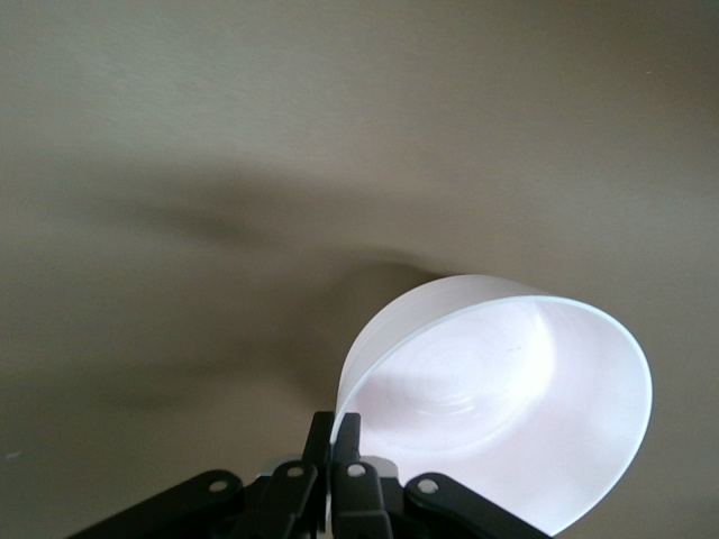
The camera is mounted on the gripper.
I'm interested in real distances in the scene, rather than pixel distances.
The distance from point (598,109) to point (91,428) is 38.4 cm.
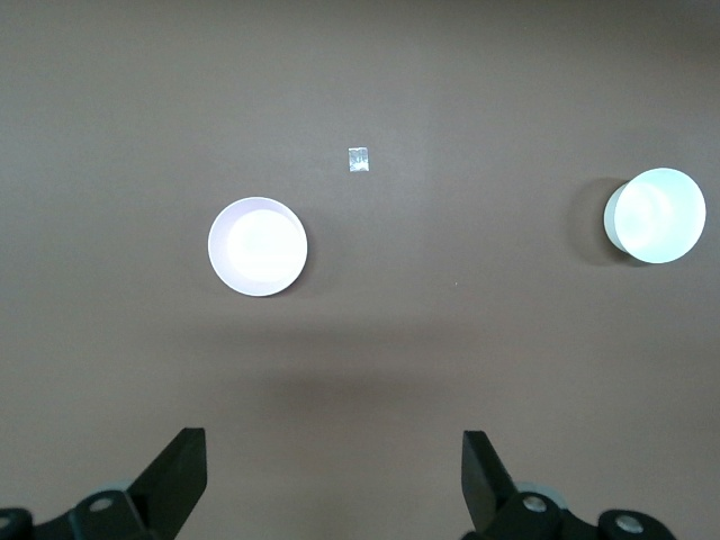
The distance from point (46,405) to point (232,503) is 28.4 cm.
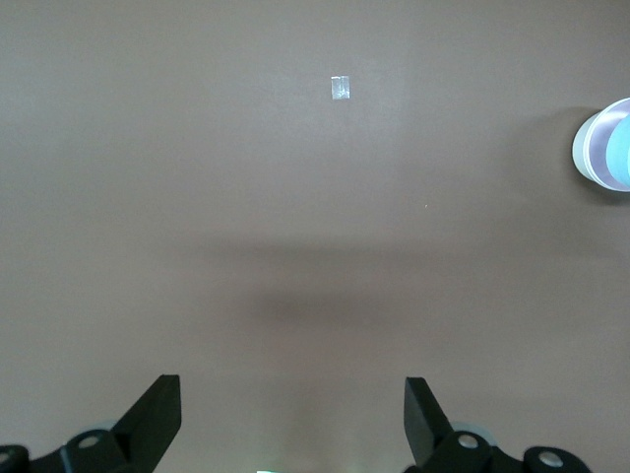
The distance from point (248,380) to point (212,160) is 36.1 cm.
